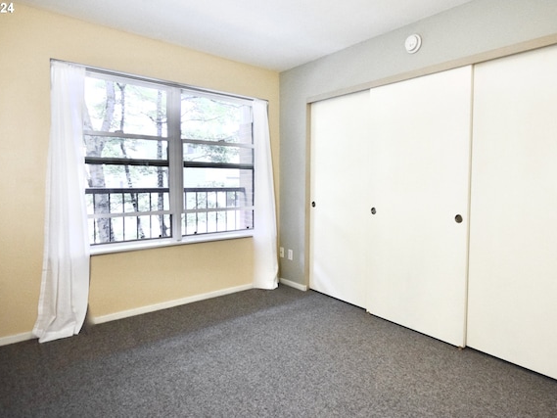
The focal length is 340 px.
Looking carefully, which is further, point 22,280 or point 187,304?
point 187,304

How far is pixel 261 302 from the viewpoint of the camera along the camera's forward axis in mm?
3331

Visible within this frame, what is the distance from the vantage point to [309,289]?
3.72 m

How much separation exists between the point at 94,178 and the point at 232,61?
1.76 m

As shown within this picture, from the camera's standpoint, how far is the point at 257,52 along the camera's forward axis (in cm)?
326

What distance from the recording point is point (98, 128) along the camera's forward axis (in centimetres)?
281

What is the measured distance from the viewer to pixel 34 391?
1.91 metres

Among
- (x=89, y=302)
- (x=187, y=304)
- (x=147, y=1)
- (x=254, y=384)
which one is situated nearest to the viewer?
(x=254, y=384)

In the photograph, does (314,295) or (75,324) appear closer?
(75,324)

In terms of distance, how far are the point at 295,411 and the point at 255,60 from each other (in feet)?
10.2

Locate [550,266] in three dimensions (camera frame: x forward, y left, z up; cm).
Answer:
(200, -162, -34)

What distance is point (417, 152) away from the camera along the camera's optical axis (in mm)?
2617

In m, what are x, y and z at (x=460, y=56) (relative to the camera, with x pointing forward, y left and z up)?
(2.34, -1.26, 1.06)

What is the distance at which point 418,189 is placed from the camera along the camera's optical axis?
103 inches

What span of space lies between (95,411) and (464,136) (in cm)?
276

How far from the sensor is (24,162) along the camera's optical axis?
246 centimetres

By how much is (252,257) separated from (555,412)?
8.93ft

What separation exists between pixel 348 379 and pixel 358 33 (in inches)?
103

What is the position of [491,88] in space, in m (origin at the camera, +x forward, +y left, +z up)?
(2.21, -1.40, 0.79)

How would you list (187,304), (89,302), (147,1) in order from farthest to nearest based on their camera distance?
(187,304) → (89,302) → (147,1)

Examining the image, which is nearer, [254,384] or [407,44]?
[254,384]

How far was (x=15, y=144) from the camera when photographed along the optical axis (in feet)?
7.96

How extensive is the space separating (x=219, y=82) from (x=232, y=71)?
0.66ft
